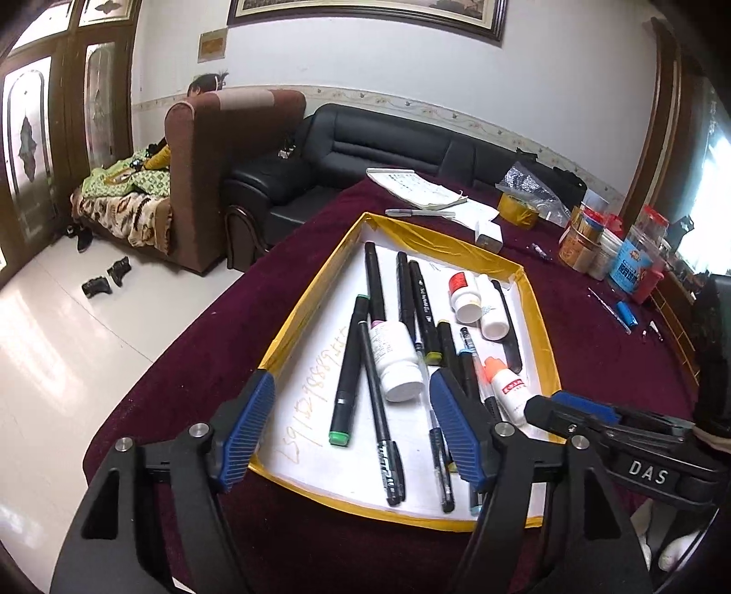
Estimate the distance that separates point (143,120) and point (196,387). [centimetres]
321.9 centimeters
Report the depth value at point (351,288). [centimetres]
29.8 centimeters
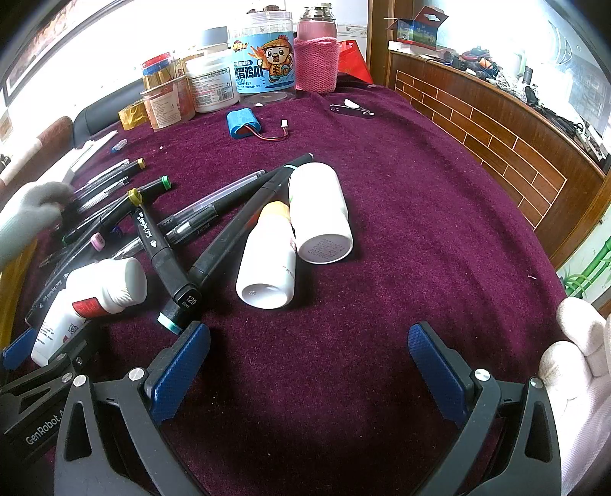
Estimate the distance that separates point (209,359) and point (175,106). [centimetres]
37.6 centimeters
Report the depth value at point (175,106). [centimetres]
27.4 centimeters
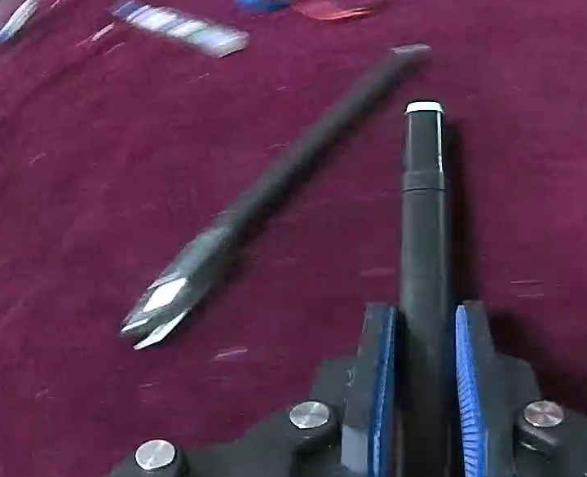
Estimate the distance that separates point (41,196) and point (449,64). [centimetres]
19.8 centimeters
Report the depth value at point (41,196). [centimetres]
22.5 centimeters
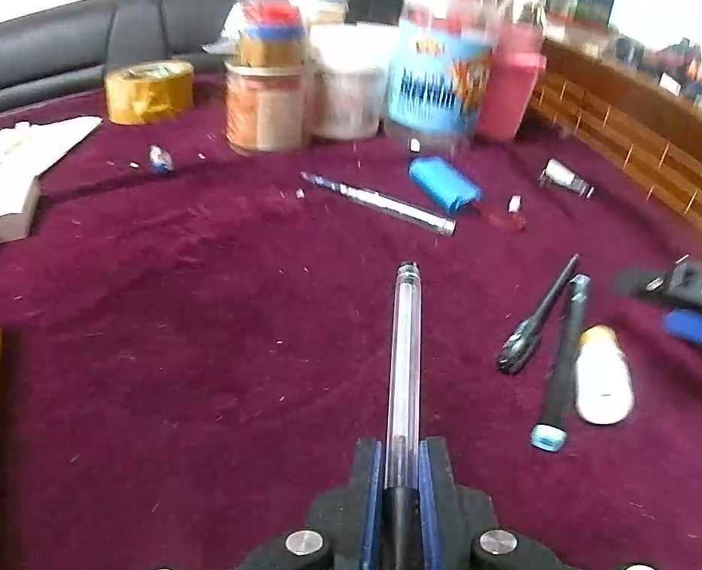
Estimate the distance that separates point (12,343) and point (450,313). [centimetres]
26.8 centimeters
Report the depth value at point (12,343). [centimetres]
22.3 centimeters
